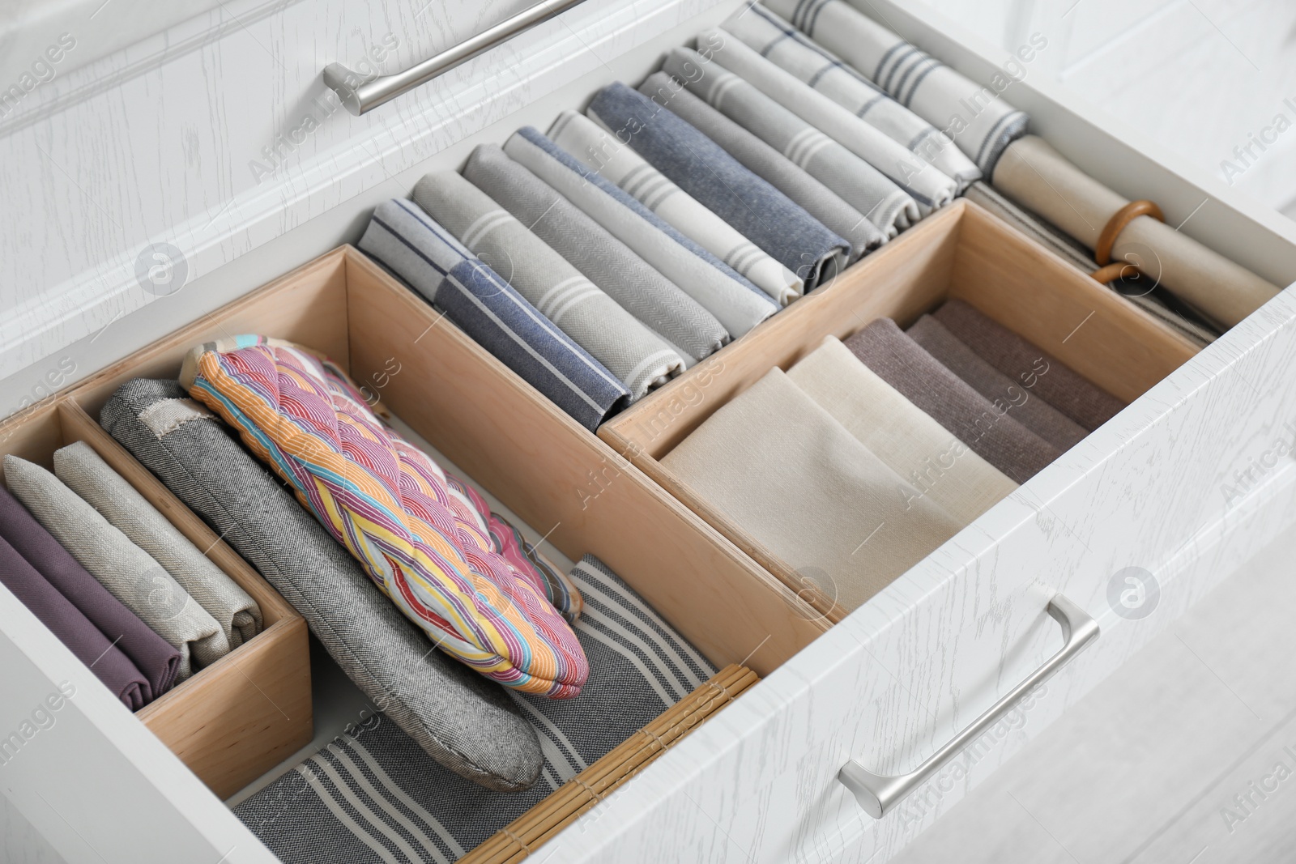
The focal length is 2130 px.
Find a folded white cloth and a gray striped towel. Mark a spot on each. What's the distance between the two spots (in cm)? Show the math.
Folded white cloth: pixel (810, 490), depth ≈ 110.4 cm
Gray striped towel: pixel (551, 283), depth ≈ 113.8 cm
Offset in the image plane ≈ 17.5 cm
Depth offset = 113.8 − 110.4 = 3.4 cm
Total distance = √(offset in the image plane² + depth offset²) = √(17.5² + 3.4²) = 17.8 cm
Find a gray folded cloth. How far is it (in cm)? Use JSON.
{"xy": [326, 589], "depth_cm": 99.1}
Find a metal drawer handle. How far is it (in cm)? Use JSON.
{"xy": [905, 784], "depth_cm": 94.1}
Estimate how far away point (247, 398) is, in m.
1.017
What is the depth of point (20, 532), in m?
1.006
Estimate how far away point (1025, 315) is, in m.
1.219
